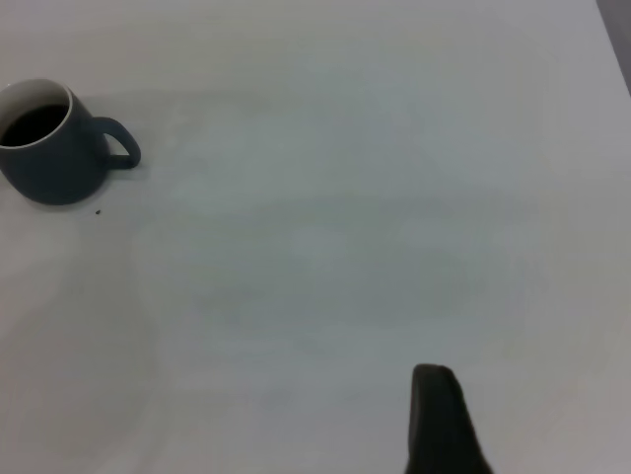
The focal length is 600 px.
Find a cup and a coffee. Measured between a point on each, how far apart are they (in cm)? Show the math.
Cup: pixel (49, 163), depth ≈ 49.1 cm
Coffee: pixel (35, 123), depth ≈ 54.0 cm
Offset in the image plane ≈ 5.4 cm
Depth offset = 54.0 - 49.1 = 4.9 cm
Straight-line distance = √(offset in the image plane² + depth offset²) = √(5.4² + 4.9²) = 7.3 cm
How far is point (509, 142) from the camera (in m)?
0.56
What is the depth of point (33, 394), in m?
0.47
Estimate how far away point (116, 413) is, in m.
0.46
